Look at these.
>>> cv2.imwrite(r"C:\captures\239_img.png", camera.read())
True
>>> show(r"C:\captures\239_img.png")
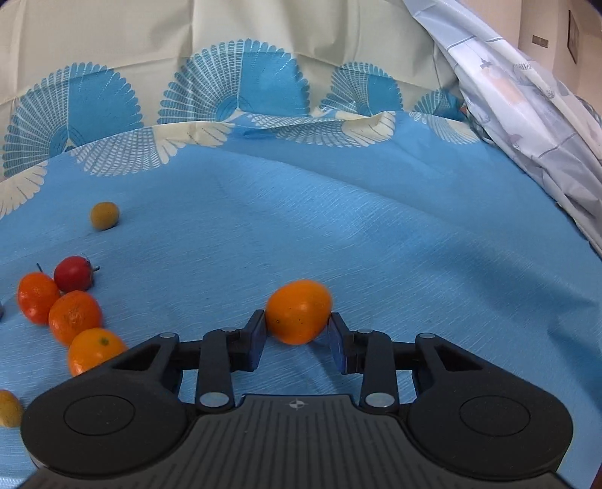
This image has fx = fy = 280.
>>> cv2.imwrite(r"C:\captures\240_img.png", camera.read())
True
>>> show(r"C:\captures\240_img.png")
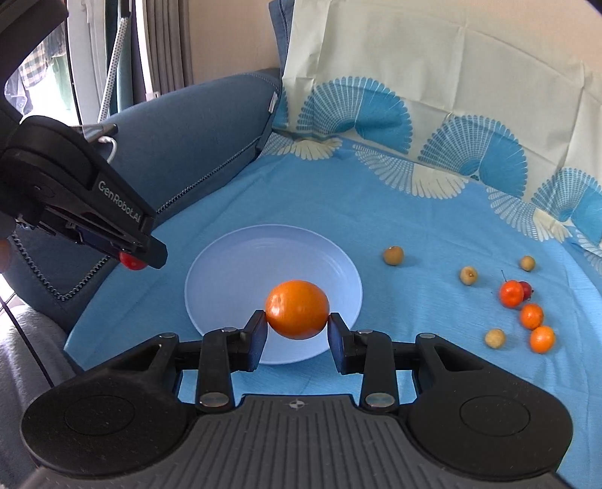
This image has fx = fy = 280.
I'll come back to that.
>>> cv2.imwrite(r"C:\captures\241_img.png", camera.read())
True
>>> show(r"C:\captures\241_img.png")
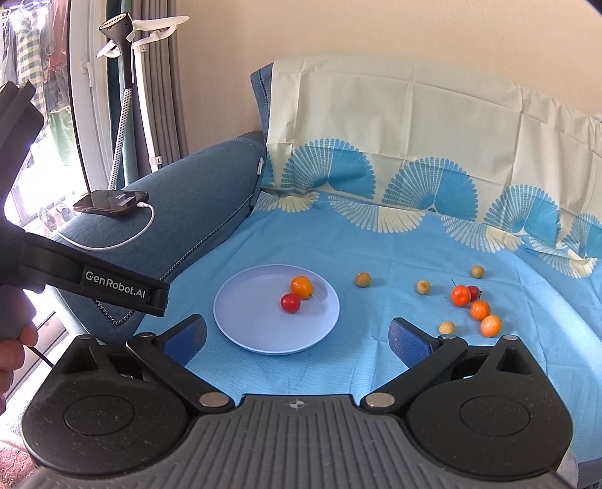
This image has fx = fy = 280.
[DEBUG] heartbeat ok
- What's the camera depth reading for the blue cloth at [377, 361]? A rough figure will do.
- 357mm
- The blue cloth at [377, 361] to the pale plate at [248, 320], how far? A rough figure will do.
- 198mm
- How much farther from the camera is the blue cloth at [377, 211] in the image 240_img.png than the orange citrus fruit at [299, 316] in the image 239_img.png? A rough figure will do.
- 322mm
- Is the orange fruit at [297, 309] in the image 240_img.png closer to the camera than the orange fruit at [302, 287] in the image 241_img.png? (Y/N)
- Y
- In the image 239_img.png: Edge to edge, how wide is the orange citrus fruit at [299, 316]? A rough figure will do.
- 31mm
